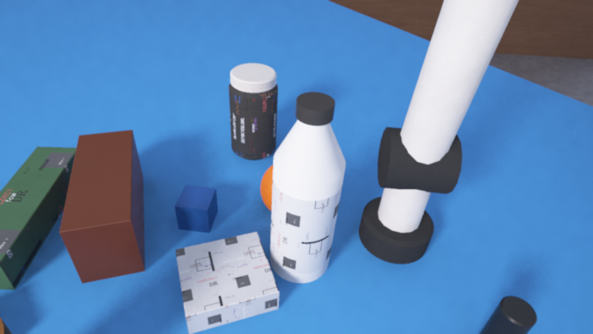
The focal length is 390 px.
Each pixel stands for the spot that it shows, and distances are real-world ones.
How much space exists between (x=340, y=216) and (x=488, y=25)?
0.893ft

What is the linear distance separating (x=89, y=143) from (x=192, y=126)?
0.185 meters

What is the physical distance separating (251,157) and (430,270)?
0.264m

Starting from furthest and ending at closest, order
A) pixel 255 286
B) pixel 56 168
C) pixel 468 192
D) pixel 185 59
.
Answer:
1. pixel 185 59
2. pixel 468 192
3. pixel 56 168
4. pixel 255 286

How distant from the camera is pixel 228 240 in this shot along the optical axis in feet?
1.291

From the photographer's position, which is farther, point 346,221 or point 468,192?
point 468,192

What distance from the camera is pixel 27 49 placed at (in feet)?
2.564

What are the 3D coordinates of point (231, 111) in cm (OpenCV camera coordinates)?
(-8.4, -7.1, 51.0)

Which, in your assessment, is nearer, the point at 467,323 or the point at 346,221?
the point at 467,323

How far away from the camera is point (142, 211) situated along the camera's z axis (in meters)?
0.442

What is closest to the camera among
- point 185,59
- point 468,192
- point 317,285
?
point 317,285

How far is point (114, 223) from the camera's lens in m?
0.344

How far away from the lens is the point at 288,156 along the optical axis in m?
0.315

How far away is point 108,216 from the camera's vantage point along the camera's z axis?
350 mm

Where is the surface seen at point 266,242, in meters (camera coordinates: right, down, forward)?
(-0.033, 0.083, 0.431)

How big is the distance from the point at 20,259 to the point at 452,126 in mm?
409

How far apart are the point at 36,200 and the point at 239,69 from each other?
266 mm

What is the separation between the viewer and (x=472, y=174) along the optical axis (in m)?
0.551

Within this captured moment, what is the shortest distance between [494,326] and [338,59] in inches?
25.30

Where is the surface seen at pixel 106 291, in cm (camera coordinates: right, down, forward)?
(-17.9, 11.7, 37.2)

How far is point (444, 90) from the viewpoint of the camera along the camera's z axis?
0.965ft

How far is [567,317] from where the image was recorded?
15.00 inches

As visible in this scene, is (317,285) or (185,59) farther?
(185,59)
